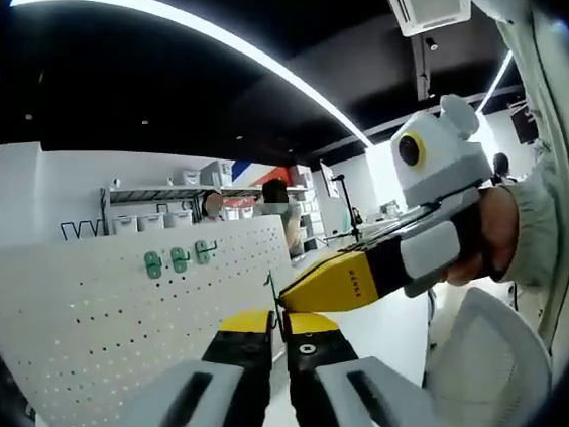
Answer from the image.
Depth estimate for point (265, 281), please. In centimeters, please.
~49.4 cm.

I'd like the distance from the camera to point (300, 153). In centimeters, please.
~517.8 cm.

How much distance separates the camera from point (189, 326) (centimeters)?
~31.1 cm.

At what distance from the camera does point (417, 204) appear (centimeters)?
~14.6 cm.

